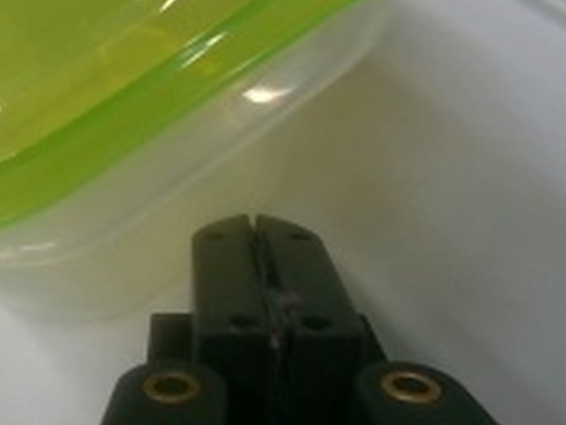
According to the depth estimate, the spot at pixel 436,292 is 12.4 centimeters from the camera.
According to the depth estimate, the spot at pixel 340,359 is 7.8 centimeters from the camera.
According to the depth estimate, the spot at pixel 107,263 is 11.2 centimeters from the camera.
